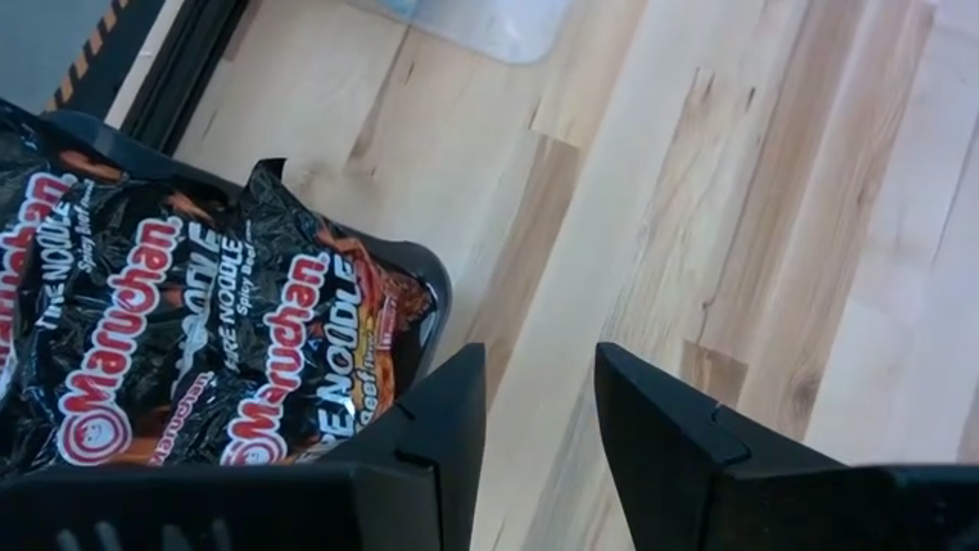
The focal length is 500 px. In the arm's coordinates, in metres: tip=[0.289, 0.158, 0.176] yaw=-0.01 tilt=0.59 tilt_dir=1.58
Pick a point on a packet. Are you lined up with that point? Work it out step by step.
Packet: at (286, 387)
Going straight down, the gripper lands at: (517, 388)
Offset right in the image ≈ -0.099 m
Offset up in the image ≈ -0.002 m
Image right, in the arm's axes = (cos(yaw), sin(yaw)) = (cos(-0.01), sin(-0.01)) = (1.000, -0.010)
Image up, in the arm's axes = (-sin(yaw), cos(yaw)) = (0.010, 1.000)
Move = offset right × image right + offset up × image up = -0.099 × (1.000, -0.010) + (-0.002) × (0.010, 1.000) = (-0.099, -0.001) m
Target = tip + move = (0.289, 0.158) + (-0.099, -0.001) = (0.190, 0.157) m
Length of the move = √((-0.099)² + (-0.001)²) = 0.099 m
Lined up (within 0.02 m)? 0.099 ≥ 0.02, so no
